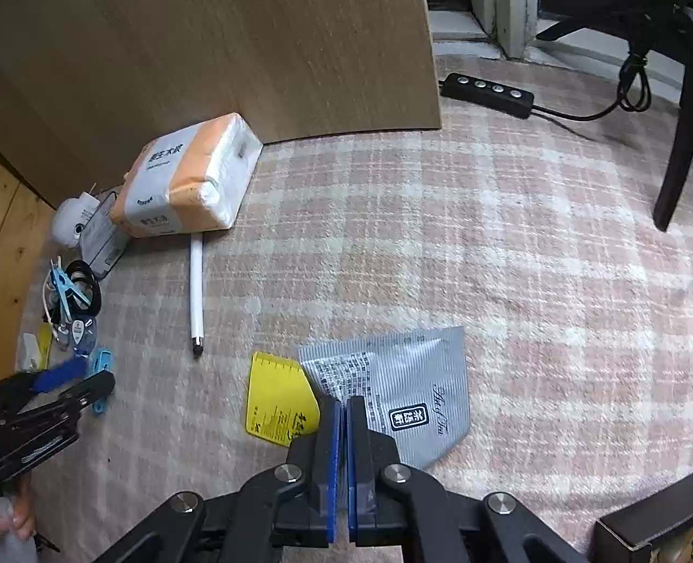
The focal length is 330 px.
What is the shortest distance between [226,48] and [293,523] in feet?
0.77

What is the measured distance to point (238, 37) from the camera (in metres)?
0.16

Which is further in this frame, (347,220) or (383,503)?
(347,220)

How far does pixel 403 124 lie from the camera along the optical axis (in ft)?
0.69

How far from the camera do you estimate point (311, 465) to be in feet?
0.26

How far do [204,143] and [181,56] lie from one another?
6.8cm

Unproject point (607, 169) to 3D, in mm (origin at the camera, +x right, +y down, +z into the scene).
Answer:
(180, -84, 170)

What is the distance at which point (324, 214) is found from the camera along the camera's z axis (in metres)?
0.21

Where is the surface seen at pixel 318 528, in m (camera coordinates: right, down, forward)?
(-0.006, 0.054, 0.059)

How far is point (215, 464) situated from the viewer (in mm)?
173

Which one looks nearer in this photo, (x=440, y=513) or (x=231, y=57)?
(x=440, y=513)

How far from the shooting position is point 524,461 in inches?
5.29

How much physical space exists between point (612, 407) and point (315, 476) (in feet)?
0.54

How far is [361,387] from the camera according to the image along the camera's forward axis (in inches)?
4.54

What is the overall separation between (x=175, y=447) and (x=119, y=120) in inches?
10.17

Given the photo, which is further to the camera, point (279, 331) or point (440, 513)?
point (279, 331)

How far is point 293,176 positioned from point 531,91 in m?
0.20

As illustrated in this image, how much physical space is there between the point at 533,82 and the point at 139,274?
0.36 metres

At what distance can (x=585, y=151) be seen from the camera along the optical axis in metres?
0.18

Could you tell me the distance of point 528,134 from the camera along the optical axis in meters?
0.19

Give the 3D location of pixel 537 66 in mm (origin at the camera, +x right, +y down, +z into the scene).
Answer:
(165, -193, 212)
